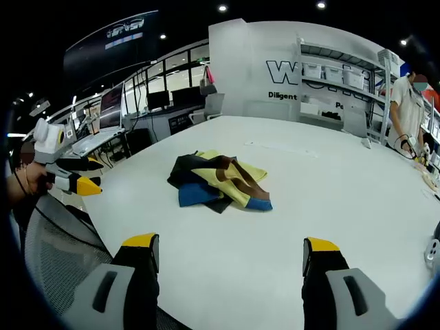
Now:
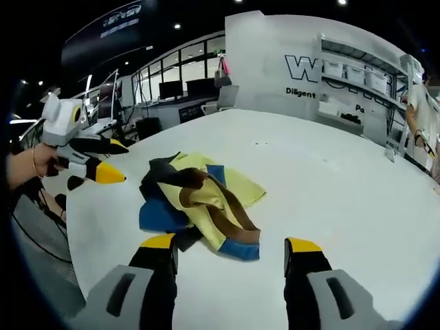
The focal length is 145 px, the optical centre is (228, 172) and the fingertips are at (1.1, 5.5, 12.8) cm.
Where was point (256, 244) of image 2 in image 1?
[269, 200]
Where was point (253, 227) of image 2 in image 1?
[264, 191]
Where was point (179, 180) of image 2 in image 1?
[212, 165]
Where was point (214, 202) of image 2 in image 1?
[237, 178]
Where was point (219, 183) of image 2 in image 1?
[239, 166]
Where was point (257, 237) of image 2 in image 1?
[268, 196]
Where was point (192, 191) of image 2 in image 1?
[224, 170]
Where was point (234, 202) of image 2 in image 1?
[249, 178]
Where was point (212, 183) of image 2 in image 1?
[232, 167]
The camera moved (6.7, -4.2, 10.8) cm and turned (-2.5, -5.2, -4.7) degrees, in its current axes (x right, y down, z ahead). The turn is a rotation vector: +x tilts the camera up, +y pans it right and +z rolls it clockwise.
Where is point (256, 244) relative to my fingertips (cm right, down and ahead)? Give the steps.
Match in image 1: (269, 200)
Lens distortion: too large to triangulate
Estimated depth ≈ 17.4 cm
Right of the camera ≈ 3.7 cm
Down from the camera ≈ 9.6 cm
Offset = (right, down, depth) - fingertips = (3.7, 9.6, 17.4) - (1.1, 5.5, 12.8) = (2.6, 4.1, 4.6) cm
Would the fingertips close on that exact spot? no
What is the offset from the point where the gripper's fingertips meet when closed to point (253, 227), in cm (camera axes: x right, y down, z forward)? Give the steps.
Match in image 1: (264, 191)
Lens distortion: too large to triangulate
Estimated depth ≈ 19.6 cm
Right of the camera ≈ 3.5 cm
Down from the camera ≈ 8.0 cm
Offset = (right, down, depth) - fingertips = (3.5, 8.0, 19.6) - (1.1, 5.5, 12.8) = (2.4, 2.5, 6.8) cm
Would the fingertips close on that exact spot? no
